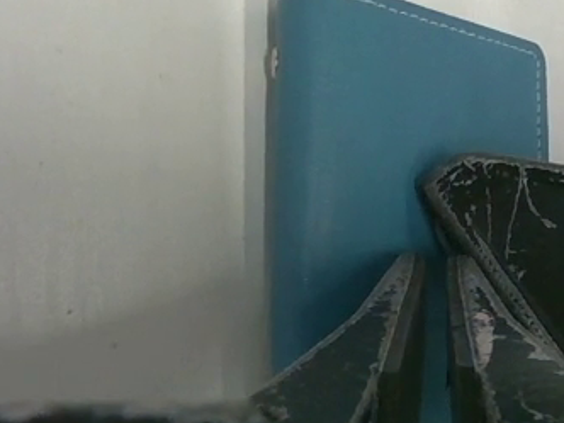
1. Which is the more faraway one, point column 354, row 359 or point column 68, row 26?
Of the two, point column 354, row 359 and point column 68, row 26, the farther is point column 68, row 26.
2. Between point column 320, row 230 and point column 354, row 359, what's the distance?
Between point column 320, row 230 and point column 354, row 359, the distance is 5.9 centimeters.
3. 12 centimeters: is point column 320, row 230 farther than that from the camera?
yes
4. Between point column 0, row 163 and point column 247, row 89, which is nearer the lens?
For point column 247, row 89 versus point column 0, row 163, closer to the camera is point column 0, row 163.
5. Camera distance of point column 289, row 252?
From the lens, point column 289, row 252 is about 14.8 centimeters away.
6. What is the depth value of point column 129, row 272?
Along the camera's viewing axis, point column 129, row 272 is 13.7 centimeters out.
